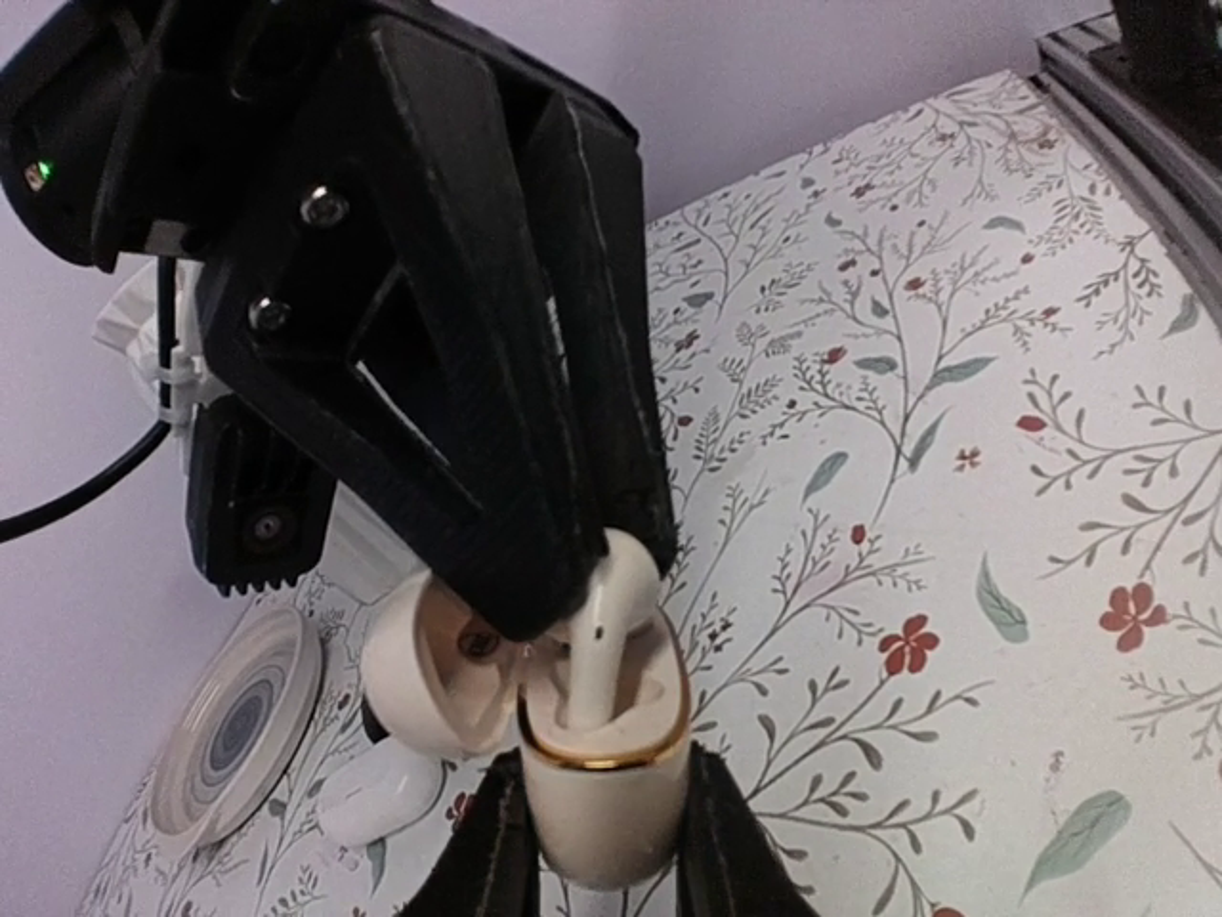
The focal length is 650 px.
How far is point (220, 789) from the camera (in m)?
0.312
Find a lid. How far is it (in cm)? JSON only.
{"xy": [235, 740], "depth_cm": 34.7}
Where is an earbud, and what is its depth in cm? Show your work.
Location: (625, 583)
Opposite edges: (567, 723), (641, 545)
Apparent size = √((641 - 567)² + (723 - 545)²) = 193 px
Actual size ≈ 2.3 cm
Distance = focal length · actual size / apparent size = 650 · 2.3 / 193 = 7.7 cm
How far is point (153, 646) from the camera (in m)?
0.471
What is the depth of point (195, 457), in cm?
13.8
